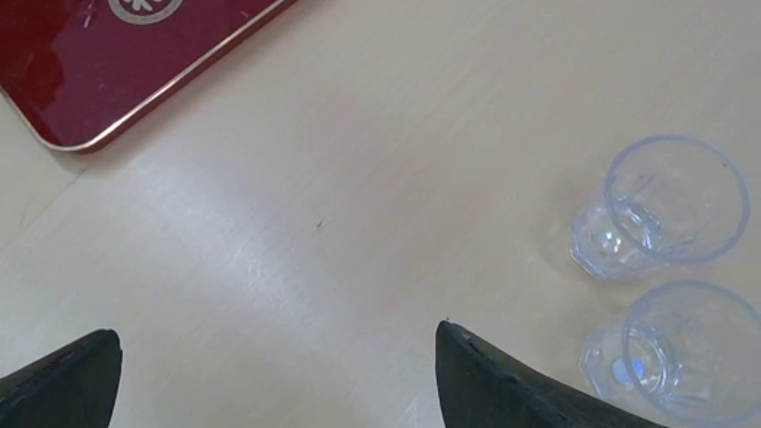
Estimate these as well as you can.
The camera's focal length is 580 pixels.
If someone looks at a mirrored copy of this photo, which side, right or left, should they search for the tray at (83,50)? -> right
Is the left half of the image free of the part of the tray at (83,50)? -> no
